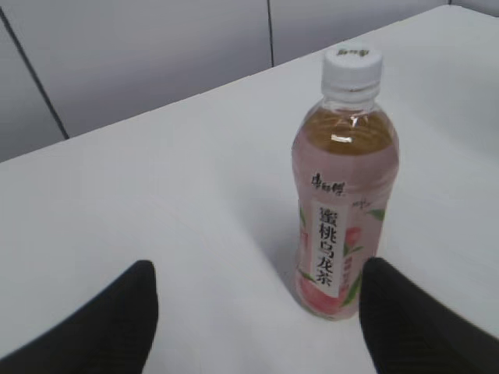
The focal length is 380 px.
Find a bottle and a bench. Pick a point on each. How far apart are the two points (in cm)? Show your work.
Bottle: at (343, 202), depth ≈ 22.0 cm
Bench: at (156, 202), depth ≈ 43.1 cm
Difference in the image plane ≈ 15.9 cm
Depth difference = 43.1 − 22.0 = 21.1 cm
Total distance = √(difference in the image plane² + depth difference²) = √(15.9² + 21.1²) = 26.4 cm
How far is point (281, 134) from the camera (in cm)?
50.6
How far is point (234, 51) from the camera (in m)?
0.684
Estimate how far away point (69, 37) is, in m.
0.552
